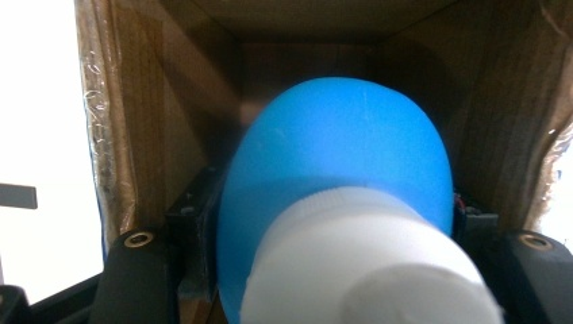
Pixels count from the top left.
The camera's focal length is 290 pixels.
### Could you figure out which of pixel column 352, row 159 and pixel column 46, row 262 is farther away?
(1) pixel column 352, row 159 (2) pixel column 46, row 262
(2)

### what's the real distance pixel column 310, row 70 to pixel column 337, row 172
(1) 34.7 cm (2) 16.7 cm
(2)

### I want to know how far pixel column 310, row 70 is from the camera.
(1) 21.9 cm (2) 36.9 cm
(1)

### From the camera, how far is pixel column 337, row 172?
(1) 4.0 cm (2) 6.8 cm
(2)

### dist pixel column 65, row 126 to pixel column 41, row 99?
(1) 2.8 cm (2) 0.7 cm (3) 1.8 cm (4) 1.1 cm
(1)

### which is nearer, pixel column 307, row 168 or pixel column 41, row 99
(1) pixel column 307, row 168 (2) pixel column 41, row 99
(1)

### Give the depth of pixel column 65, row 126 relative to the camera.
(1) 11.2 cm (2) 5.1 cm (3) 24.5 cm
(3)

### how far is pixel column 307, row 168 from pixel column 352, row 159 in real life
1.0 cm

